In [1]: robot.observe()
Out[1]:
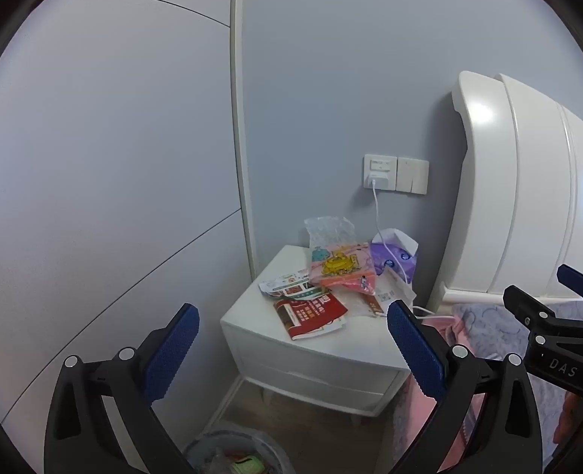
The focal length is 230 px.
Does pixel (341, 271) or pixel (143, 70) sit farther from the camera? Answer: pixel (341, 271)
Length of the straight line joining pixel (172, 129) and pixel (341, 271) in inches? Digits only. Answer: 19.1
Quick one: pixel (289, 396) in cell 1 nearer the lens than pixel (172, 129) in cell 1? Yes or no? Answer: No.
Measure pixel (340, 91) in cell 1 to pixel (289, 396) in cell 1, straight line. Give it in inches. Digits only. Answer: 32.1
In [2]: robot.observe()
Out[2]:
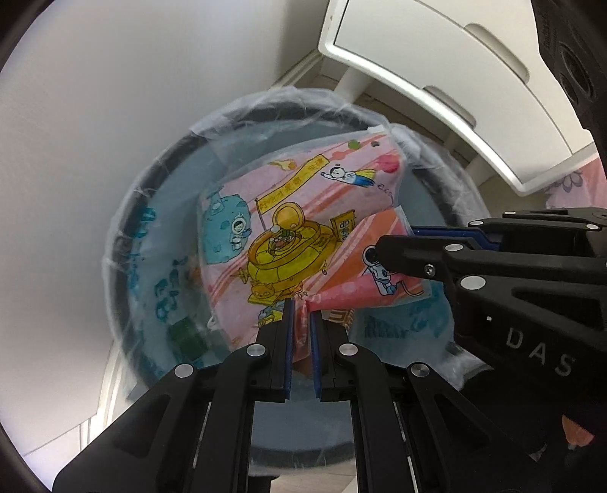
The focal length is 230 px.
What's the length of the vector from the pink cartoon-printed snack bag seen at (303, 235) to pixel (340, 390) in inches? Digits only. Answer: 3.6
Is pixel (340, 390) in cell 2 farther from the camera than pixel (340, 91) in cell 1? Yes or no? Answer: No.
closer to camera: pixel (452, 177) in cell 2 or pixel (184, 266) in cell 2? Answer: pixel (452, 177) in cell 2
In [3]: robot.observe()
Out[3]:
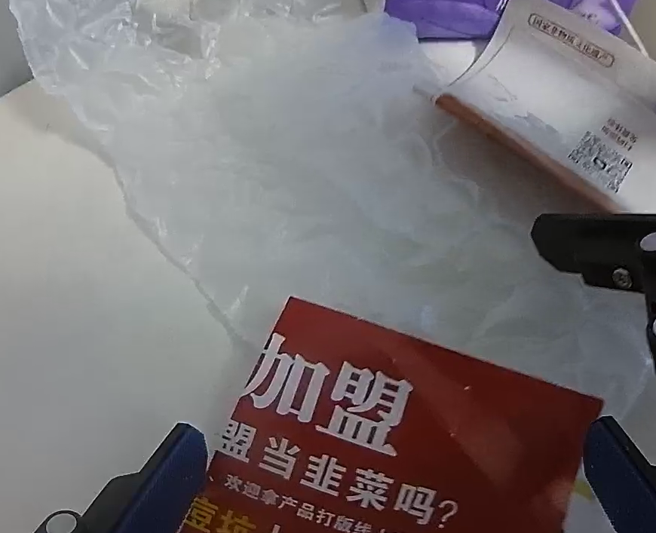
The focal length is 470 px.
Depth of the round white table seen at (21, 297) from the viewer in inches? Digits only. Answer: 5.2
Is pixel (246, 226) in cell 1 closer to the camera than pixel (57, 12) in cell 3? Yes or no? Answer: No.
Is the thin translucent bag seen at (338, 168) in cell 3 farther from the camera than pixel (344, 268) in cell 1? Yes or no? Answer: No.
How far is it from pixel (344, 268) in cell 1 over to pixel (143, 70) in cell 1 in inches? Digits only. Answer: 23.9
